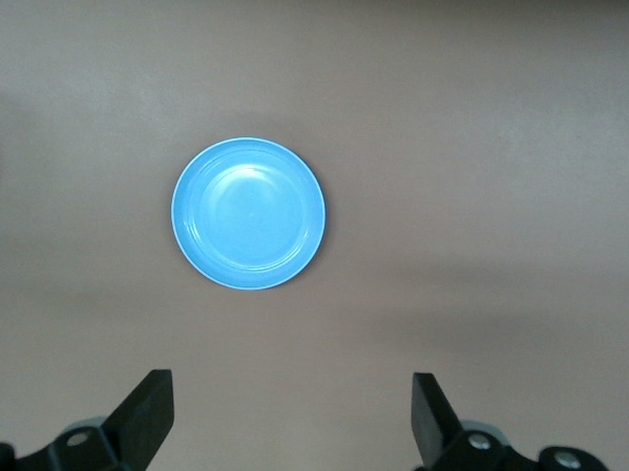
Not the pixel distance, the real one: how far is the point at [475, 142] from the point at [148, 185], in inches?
17.4 inches
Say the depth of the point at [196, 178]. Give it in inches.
21.0 inches
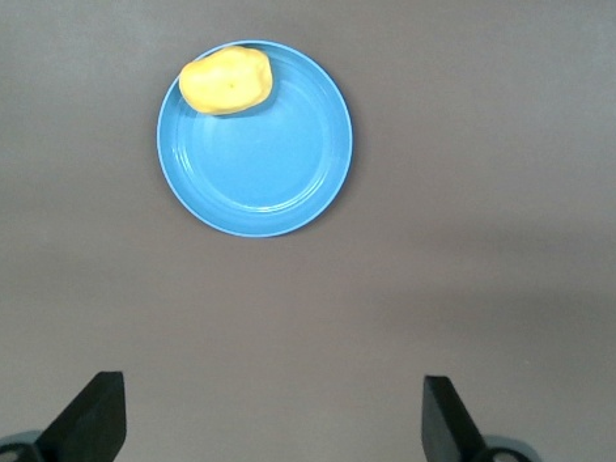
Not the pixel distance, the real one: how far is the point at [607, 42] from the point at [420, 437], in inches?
18.6 inches
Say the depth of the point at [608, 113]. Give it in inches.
20.0 inches
